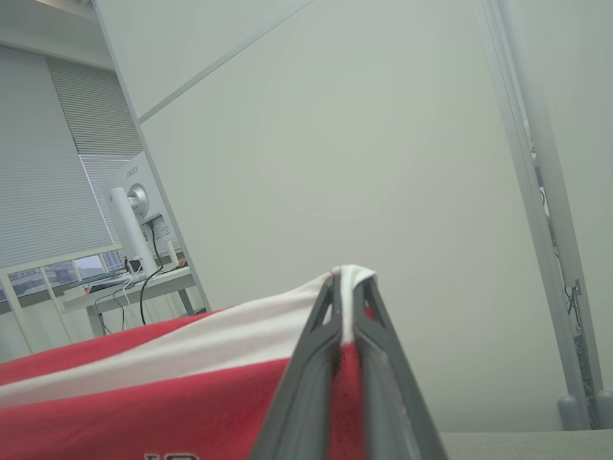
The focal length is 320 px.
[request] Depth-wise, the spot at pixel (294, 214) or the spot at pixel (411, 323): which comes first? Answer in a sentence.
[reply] Looking at the spot at pixel (294, 214) and the spot at pixel (411, 323), what sits nearer the lens is the spot at pixel (411, 323).
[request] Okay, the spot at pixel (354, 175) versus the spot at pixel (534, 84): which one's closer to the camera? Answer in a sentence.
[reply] In the depth comparison of the spot at pixel (354, 175) and the spot at pixel (534, 84), the closer one is the spot at pixel (534, 84).
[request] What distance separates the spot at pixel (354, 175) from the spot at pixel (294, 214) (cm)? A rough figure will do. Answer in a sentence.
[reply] As the crow flies, the spot at pixel (354, 175) to the spot at pixel (294, 214) is 19 centimeters.
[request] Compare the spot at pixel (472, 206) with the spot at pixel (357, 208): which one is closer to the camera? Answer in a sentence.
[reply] In the depth comparison of the spot at pixel (472, 206) and the spot at pixel (357, 208), the closer one is the spot at pixel (472, 206).
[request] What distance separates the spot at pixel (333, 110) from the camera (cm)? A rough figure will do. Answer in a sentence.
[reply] The camera is separated from the spot at pixel (333, 110) by 74 centimeters.
